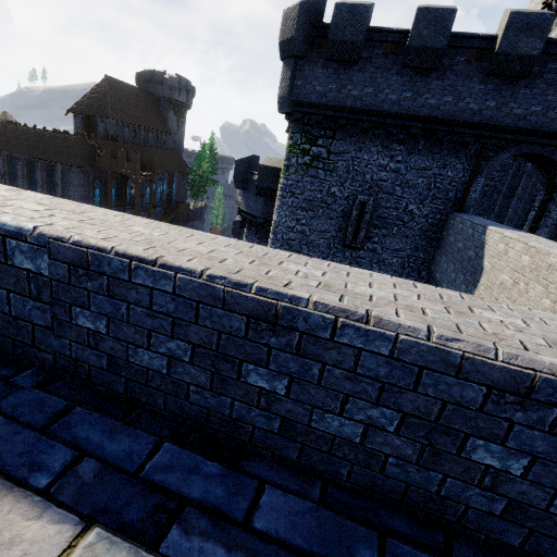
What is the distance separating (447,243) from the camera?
14.2 metres

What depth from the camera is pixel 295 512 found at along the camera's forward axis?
5.62ft

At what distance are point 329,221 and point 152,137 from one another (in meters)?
49.9

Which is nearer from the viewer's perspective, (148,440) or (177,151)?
(148,440)

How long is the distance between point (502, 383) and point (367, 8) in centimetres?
1639

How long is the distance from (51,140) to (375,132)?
40.8 meters

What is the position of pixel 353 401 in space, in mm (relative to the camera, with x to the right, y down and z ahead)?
(372, 628, 1763)

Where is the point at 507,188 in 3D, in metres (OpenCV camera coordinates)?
(14.03, -5.46, 23.01)

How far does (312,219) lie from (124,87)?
161ft

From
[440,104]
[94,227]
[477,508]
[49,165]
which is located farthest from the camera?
[49,165]

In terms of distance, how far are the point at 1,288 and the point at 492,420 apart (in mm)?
2944

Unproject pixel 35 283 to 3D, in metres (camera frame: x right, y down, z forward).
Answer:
(-1.56, 0.03, 2.12)

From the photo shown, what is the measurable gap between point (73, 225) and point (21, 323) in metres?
0.77

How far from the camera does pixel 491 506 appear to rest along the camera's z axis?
1715 mm

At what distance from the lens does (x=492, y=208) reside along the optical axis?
31393 millimetres

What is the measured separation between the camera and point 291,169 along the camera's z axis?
55.7 feet

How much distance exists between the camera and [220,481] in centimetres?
178

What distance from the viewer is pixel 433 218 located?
16004mm

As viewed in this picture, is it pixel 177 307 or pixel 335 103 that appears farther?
pixel 335 103

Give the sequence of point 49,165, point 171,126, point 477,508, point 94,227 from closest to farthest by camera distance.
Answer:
1. point 477,508
2. point 94,227
3. point 49,165
4. point 171,126

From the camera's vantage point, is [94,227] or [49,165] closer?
[94,227]

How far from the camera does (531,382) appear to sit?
5.03 ft

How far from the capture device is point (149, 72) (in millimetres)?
57612
